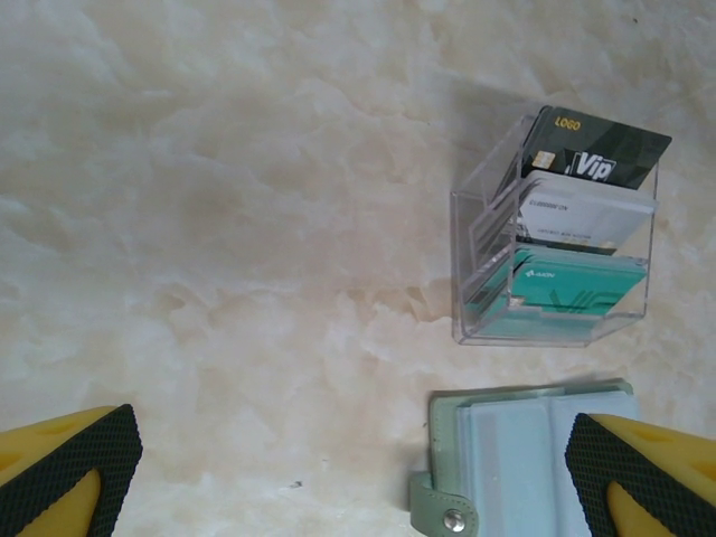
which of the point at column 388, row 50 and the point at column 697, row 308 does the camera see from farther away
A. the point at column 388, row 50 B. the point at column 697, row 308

B

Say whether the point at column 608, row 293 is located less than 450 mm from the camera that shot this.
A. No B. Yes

B

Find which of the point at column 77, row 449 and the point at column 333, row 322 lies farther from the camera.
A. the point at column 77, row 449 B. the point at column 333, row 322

B

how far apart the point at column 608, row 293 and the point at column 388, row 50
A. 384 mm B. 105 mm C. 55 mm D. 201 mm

D

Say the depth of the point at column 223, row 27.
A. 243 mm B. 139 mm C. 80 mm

A

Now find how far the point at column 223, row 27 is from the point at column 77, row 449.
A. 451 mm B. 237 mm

B

